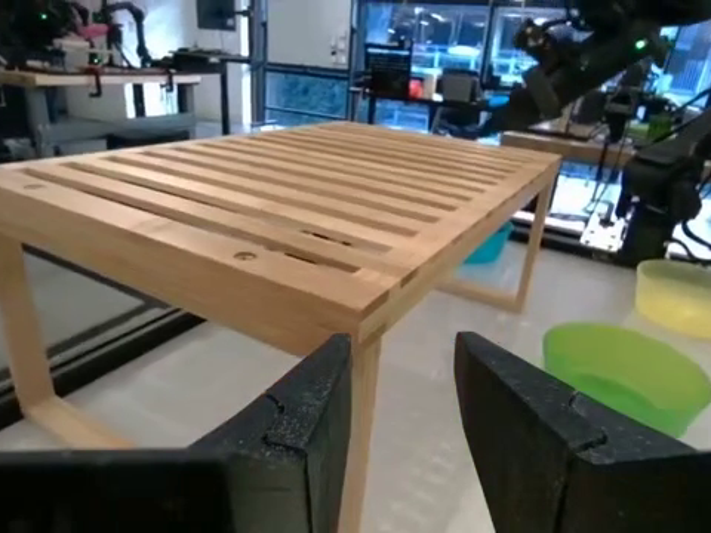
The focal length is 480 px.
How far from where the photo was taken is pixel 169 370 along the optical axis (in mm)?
410

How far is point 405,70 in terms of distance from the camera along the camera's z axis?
334.0 centimetres

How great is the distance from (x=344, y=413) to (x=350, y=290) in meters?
0.084

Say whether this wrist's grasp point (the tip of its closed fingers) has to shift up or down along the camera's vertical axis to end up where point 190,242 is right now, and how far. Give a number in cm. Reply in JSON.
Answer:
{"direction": "up", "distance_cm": 3.0}

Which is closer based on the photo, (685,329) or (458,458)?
(458,458)

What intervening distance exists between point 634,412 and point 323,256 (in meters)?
0.317

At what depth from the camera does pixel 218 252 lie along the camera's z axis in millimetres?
191

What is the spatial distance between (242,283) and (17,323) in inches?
8.72

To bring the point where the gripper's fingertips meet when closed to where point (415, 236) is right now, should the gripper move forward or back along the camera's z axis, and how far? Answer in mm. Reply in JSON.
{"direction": "forward", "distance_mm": 115}

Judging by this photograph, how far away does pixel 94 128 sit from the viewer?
3.109 m

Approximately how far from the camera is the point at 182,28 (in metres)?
3.822

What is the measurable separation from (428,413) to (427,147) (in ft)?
0.805

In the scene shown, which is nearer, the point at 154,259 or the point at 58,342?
the point at 154,259

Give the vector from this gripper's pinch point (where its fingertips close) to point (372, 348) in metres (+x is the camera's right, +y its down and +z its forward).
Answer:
(-0.005, 0.010, 0.066)

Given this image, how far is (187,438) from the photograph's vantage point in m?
0.336

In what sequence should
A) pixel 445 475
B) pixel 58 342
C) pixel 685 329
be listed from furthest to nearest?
pixel 58 342
pixel 685 329
pixel 445 475

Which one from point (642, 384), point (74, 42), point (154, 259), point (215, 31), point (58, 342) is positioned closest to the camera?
point (154, 259)

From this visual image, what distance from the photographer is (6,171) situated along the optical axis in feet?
0.899

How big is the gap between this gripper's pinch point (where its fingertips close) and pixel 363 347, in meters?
0.059

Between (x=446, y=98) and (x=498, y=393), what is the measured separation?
3227 mm

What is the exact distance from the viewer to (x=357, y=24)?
12.028ft

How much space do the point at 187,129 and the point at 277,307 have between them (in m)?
3.579

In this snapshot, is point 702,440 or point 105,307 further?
point 105,307

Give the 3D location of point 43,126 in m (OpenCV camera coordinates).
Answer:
(-1.883, -0.844, 2.887)

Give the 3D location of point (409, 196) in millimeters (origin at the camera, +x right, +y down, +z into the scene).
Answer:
(33, -43, 291)

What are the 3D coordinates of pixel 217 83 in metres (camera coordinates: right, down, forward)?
(-1.139, -1.501, 3.943)

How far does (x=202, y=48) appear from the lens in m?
3.917
